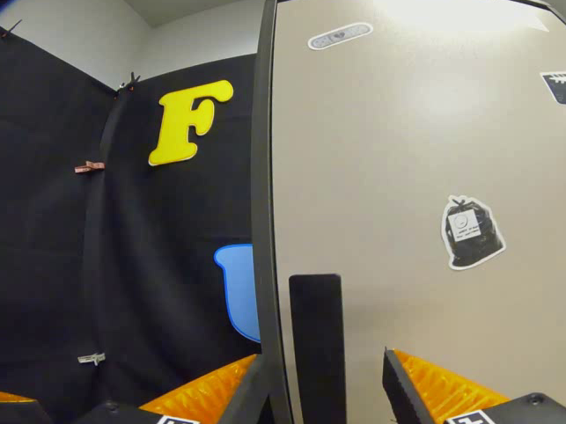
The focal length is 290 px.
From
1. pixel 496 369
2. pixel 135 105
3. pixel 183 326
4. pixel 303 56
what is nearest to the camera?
pixel 496 369

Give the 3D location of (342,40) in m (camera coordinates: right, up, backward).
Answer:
(0.049, 0.183, -0.215)

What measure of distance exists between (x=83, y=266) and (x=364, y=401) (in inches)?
39.77

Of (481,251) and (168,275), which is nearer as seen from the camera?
(481,251)

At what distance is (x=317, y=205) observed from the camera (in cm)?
20.3

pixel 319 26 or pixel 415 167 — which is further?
pixel 319 26

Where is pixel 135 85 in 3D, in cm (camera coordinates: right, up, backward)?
(-70.5, 67.0, -107.2)

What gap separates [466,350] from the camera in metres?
0.147

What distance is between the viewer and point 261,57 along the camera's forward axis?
24.7 centimetres

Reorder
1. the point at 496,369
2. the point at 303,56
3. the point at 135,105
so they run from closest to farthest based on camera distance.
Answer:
the point at 496,369
the point at 303,56
the point at 135,105

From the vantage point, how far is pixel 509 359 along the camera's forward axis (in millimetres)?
132

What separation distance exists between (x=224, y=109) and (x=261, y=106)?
2.512 ft

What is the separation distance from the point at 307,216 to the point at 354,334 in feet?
0.340

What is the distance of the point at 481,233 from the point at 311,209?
0.406 feet

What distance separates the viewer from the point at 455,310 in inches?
6.14

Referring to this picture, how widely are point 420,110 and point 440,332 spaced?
7.33 inches

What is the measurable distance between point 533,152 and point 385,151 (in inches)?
4.76

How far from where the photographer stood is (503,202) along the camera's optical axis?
15.2 centimetres

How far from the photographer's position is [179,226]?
0.833 m

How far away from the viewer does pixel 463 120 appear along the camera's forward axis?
6.66 inches

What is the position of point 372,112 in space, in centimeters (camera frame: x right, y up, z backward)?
(6.6, 8.8, -19.6)

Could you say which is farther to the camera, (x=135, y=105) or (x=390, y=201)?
(x=135, y=105)

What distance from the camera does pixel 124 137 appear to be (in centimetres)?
97.7
